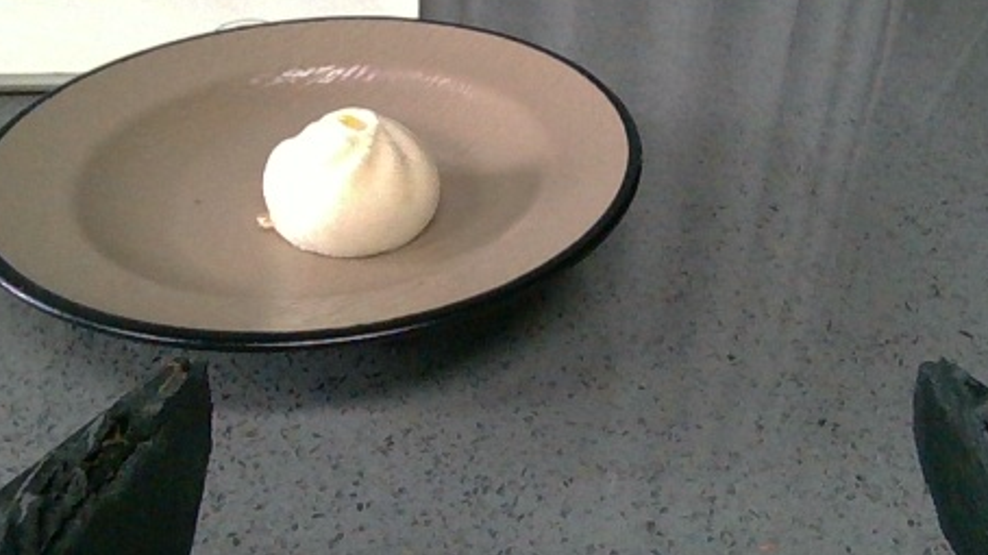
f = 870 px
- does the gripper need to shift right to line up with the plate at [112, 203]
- No
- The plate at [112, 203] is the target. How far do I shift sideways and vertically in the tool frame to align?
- Move the gripper 0.13 metres left and 0.09 metres down.
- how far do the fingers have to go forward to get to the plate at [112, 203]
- Estimated 0.18 metres.
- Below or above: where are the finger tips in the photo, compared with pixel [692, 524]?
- In the photo, the finger tips are above pixel [692, 524].
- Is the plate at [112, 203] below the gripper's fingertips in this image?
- No.
